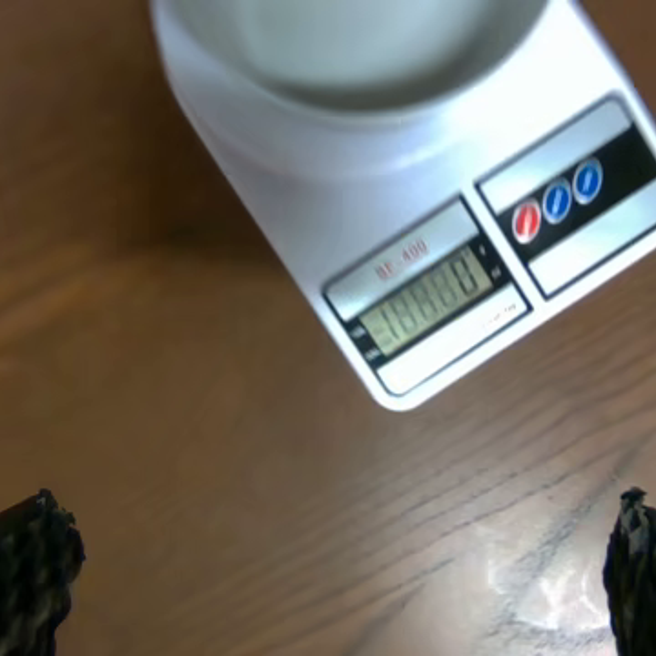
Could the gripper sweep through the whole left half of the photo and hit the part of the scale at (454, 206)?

No

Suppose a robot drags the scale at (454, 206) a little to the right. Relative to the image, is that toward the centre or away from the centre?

Away from the centre

